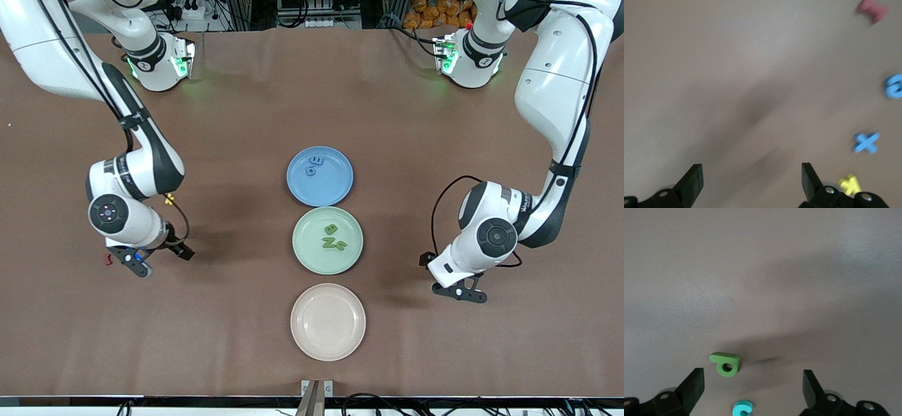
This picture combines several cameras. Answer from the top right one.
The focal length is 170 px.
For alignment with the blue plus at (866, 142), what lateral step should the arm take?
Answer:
15 cm to the right
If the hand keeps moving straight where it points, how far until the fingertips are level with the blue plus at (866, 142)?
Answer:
7 cm
